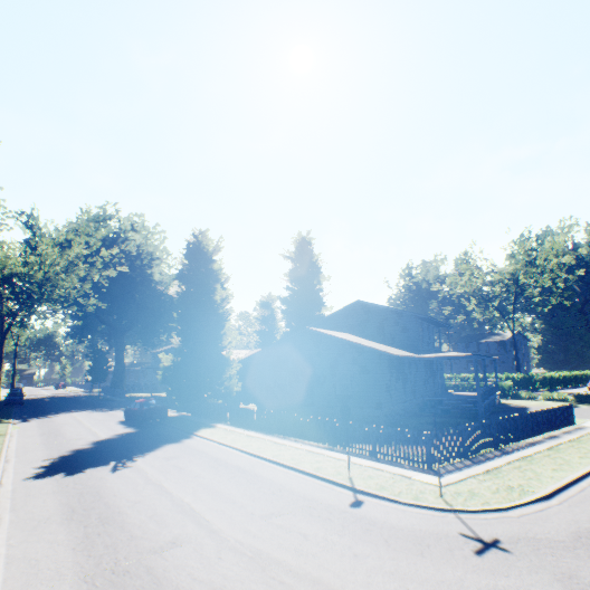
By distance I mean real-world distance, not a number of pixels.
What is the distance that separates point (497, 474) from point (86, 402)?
155ft

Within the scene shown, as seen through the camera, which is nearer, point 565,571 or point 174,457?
point 565,571

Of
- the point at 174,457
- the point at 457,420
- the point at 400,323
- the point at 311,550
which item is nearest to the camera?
the point at 311,550

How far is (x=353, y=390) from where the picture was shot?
23731 mm

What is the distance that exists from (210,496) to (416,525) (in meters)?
5.71

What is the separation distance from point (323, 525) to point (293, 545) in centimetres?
121

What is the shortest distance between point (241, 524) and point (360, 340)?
64.9ft

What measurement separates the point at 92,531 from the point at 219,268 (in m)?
24.5

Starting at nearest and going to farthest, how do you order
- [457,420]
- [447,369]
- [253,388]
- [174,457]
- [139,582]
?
1. [139,582]
2. [174,457]
3. [457,420]
4. [253,388]
5. [447,369]

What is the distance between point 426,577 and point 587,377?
3018 inches

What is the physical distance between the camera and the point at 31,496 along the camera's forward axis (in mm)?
10406

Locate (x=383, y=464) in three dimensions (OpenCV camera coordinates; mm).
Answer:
(3292, 6371, 13194)

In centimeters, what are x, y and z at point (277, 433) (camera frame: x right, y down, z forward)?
(-101, 791, 1993)

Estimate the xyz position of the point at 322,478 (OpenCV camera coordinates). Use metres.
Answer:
(0.90, 6.20, 11.75)

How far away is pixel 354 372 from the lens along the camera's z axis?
2389 cm

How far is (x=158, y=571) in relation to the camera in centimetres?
635

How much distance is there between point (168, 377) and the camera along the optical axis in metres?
28.3

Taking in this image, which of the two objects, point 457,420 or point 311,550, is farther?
point 457,420

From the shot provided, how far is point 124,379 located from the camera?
60707 mm

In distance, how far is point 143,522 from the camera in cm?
849

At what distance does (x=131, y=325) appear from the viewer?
5856cm

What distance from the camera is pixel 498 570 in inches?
249
